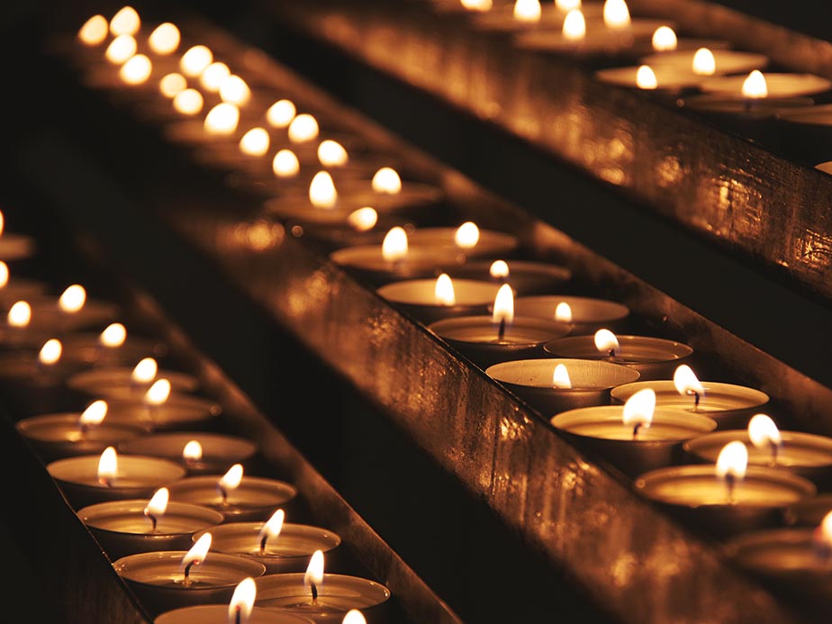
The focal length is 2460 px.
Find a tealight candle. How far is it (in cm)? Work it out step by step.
Pixel: (632, 433)
Edges: (551, 423), (713, 429)
Apparent size = sqrt((713 - 551)^2 + (429 - 423)^2) = 162 px
Actual size ≈ 3.9 cm
Distance from the camera = focal length * actual size / apparent size = 2460 * 3.9 / 162 = 59.2 cm
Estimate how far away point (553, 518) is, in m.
0.595
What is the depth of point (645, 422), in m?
0.587
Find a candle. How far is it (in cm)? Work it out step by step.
Pixel: (724, 493)
Edges: (637, 489), (811, 495)
Apparent size = sqrt((811 - 637)^2 + (495 - 489)^2) = 174 px
Actual size ≈ 3.9 cm
Distance from the camera = focal length * actual size / apparent size = 2460 * 3.9 / 174 = 55.1 cm
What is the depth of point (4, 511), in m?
0.729
